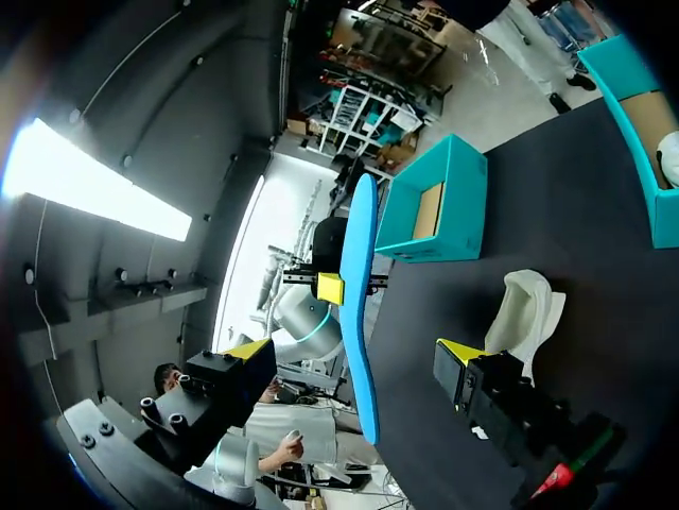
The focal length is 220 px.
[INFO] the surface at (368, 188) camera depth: 17.2cm.
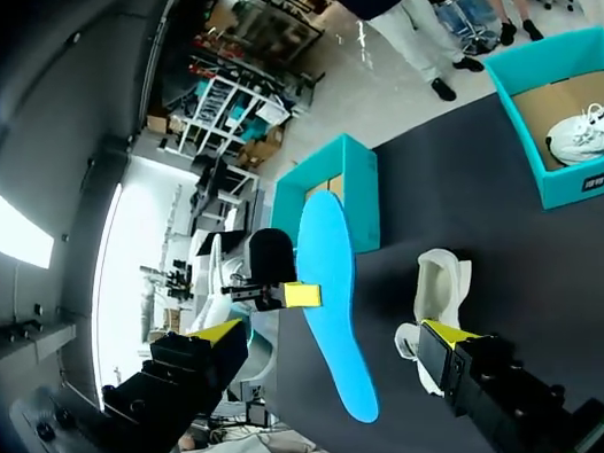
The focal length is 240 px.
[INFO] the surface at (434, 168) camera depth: 51.1cm.
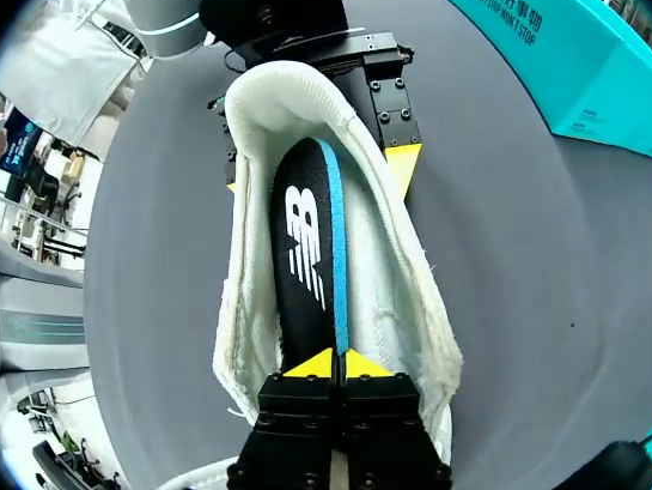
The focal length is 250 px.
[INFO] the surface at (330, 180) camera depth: 10.4cm.
